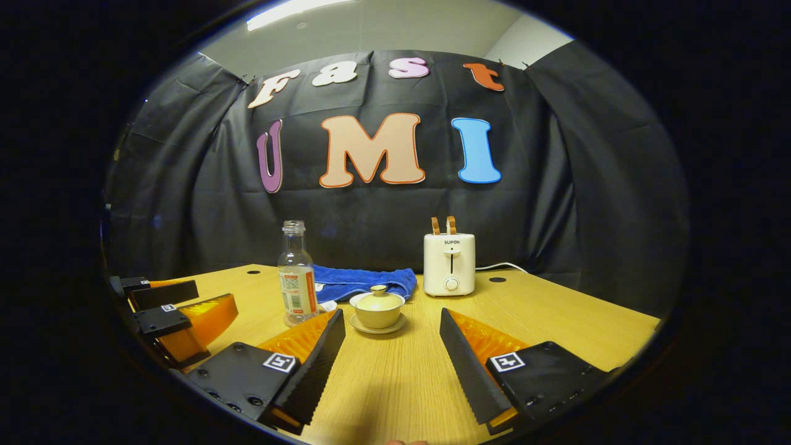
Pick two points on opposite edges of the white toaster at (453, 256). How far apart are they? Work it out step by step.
Physical size ≈ 12.6 cm
Edge pixels: (423, 256), (475, 256)
Size in the image = 475 − 423 = 52 px
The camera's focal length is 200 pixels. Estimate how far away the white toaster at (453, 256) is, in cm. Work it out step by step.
Depth = focal length × physical size ÷ size in the image = 200 × 12.6 ÷ 52 = 48.5 cm
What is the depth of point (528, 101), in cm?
57.7
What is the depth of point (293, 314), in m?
0.276
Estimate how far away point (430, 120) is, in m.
0.630
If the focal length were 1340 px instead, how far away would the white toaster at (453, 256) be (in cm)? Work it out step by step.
Depth = focal length × physical size ÷ size in the image = 1340 × 12.6 ÷ 52 = 324.7 cm
